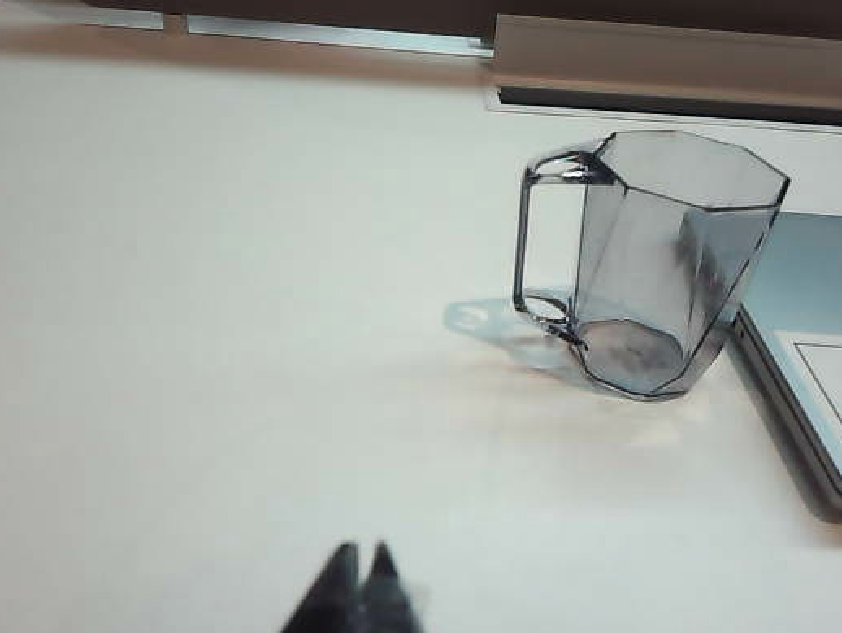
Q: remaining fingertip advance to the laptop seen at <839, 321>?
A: 0.245 metres
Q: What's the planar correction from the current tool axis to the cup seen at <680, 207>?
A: 0.098 metres to the right; 0.032 metres down
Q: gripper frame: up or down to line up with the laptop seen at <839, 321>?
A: down
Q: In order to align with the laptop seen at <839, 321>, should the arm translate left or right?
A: right
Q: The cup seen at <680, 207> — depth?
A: 0.276 metres
